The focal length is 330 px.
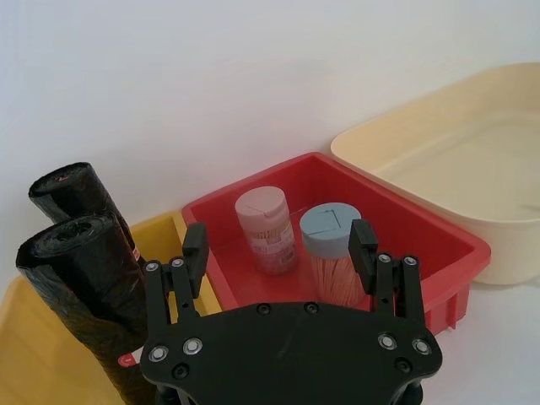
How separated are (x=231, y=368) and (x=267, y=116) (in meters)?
0.325

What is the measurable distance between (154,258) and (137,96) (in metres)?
0.178

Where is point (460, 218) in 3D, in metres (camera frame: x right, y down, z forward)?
(0.149, 0.011, 0.256)

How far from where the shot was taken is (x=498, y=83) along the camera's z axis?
20.35 inches

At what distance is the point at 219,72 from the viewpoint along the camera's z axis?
0.347 meters

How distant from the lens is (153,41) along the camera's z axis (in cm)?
30.8

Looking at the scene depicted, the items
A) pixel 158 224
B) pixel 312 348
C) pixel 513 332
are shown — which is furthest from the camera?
pixel 158 224

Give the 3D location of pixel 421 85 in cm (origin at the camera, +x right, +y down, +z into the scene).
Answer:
(22.2, -17.2, 48.1)

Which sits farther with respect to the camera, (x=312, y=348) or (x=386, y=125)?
(x=386, y=125)

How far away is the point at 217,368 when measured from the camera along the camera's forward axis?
10.6 cm

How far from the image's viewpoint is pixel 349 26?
400 mm

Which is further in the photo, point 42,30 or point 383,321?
point 42,30

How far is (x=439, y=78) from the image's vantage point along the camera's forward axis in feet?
1.609

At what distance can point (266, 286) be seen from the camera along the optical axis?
34.4 cm

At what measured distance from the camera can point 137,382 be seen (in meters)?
0.220

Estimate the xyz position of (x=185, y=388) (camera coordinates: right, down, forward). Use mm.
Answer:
(-25, 56, 100)

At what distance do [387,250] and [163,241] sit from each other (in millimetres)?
240

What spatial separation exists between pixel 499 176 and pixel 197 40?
399 millimetres

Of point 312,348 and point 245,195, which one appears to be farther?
point 245,195

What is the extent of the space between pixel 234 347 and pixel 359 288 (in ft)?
0.666

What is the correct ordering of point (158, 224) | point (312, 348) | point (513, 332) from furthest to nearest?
point (158, 224)
point (513, 332)
point (312, 348)

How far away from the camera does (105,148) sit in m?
0.318

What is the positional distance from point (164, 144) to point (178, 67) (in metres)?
0.077
